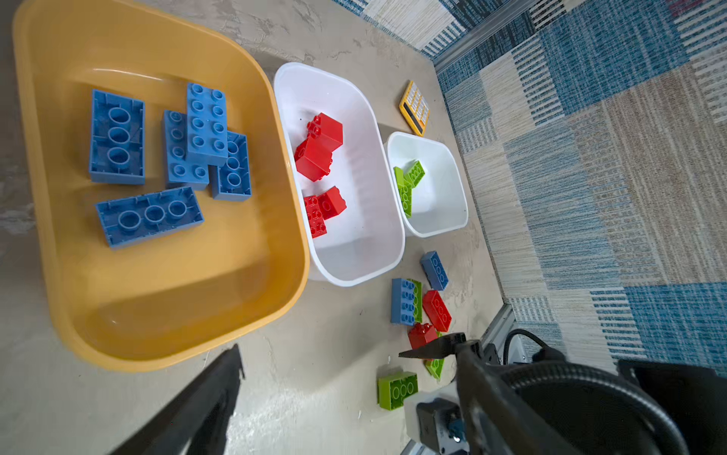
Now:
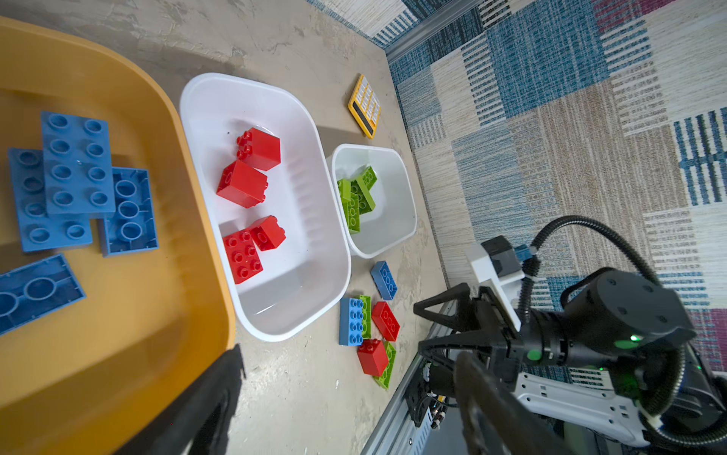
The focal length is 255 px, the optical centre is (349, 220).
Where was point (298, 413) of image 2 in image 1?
[353, 375]
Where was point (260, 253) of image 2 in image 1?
[324, 219]
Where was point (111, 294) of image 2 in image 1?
[216, 229]
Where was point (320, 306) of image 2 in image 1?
[376, 269]
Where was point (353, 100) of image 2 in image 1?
[404, 102]
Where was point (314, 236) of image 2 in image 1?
[370, 214]
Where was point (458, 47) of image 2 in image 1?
[508, 51]
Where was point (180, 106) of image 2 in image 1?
[273, 83]
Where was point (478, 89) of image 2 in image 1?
[531, 89]
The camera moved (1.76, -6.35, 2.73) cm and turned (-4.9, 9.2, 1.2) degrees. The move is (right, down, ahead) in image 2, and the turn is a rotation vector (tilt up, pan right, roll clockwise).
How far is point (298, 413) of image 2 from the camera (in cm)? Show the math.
Same point in image 1: (353, 375)
Lens distortion: small, but non-square pixels can throw off triangulation
Depth: about 31.1 cm
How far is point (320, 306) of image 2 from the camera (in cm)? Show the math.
Same point in image 1: (376, 269)
Lens distortion: small
Without the rotation = (376, 269) rotated by (4.9, -9.2, -1.2) degrees = (336, 246)
Shift in y = 246 - 306 = -60 px
Pixels from centre = 246 - 220 = 26 px
Depth = (focal length * move down - pixels from centre * move ahead) / shift = (255 * (-6.35) - 26 * 2.73) / (-60) = (-1619.25 - 70.98) / (-60) = -1690.23 / (-60) = 28.2 cm
